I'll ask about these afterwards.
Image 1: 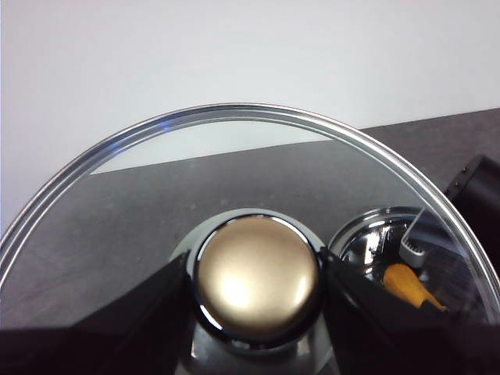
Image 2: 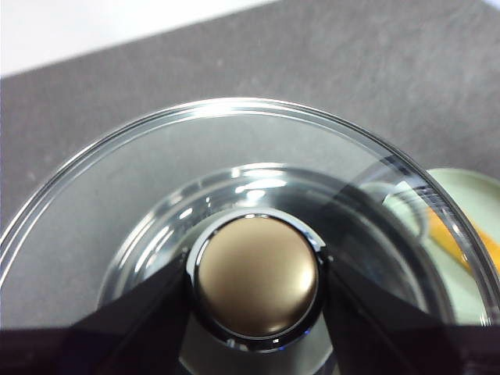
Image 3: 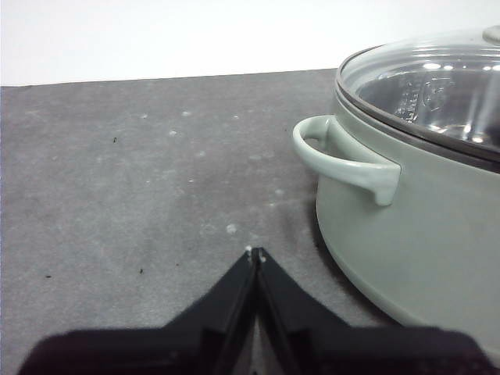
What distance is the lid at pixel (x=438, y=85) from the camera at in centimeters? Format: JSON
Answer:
{"estimate_cm": 32.2}
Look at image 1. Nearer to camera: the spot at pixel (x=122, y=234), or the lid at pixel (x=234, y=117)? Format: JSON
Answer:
{"estimate": "lid at pixel (x=234, y=117)"}
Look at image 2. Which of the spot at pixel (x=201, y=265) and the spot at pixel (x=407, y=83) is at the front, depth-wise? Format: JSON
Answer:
{"estimate": "spot at pixel (x=201, y=265)"}
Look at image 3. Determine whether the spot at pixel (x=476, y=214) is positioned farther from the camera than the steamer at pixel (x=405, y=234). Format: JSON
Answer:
{"estimate": false}
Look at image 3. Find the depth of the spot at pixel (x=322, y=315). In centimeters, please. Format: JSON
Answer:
{"estimate_cm": 8.4}
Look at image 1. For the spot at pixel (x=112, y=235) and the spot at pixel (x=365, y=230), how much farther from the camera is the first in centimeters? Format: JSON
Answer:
{"estimate_cm": 24.7}
